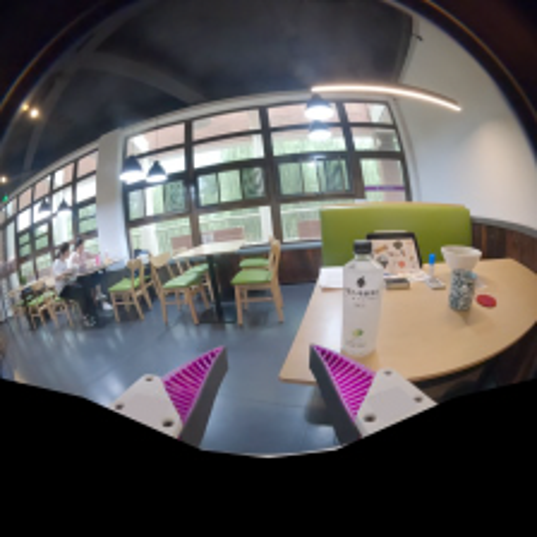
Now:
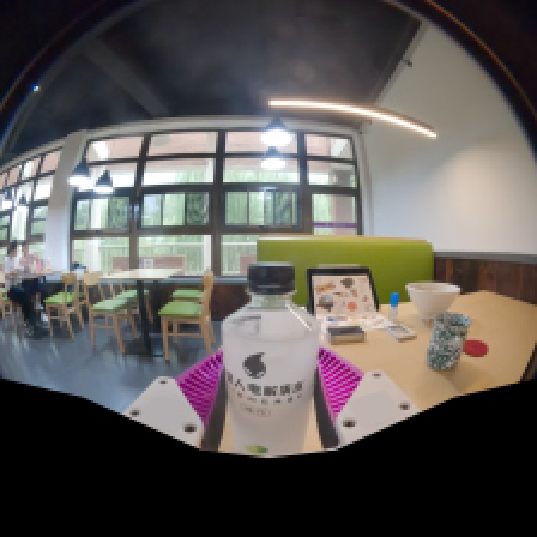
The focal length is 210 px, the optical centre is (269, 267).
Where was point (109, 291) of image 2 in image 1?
[177, 269]
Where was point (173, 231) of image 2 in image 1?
[232, 206]
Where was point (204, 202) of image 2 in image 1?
[259, 176]
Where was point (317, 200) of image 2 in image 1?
[365, 165]
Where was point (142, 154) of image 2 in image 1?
[187, 140]
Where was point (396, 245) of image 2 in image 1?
[438, 210]
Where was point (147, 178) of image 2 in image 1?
[197, 161]
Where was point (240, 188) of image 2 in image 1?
[291, 159]
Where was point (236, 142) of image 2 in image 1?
[277, 115]
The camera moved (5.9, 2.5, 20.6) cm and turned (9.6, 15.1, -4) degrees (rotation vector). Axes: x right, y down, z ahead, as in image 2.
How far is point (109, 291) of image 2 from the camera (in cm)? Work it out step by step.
In image 1: (177, 269)
Lens distortion: too large to triangulate
Depth by eye ≈ 214.7 cm
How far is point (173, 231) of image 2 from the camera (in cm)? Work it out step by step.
In image 1: (232, 206)
Lens distortion: too large to triangulate
Depth by eye ≈ 286.6 cm
